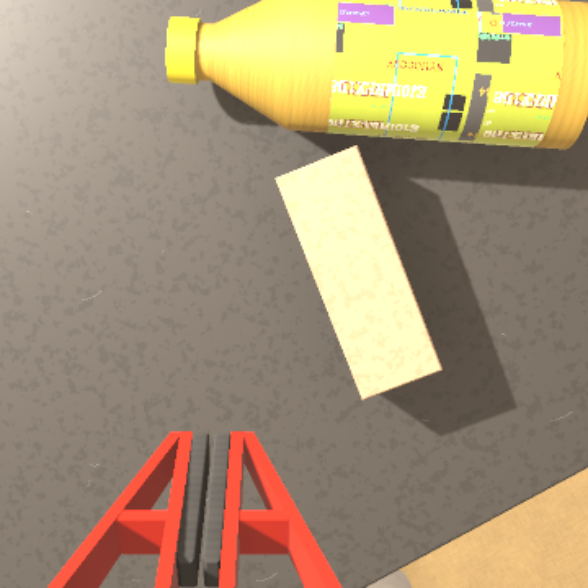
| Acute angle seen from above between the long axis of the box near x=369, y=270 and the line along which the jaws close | 69° |
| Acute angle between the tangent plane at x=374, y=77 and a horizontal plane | 17° |
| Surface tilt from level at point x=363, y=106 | 42° |
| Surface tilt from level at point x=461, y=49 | 7° |
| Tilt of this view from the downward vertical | 8° |
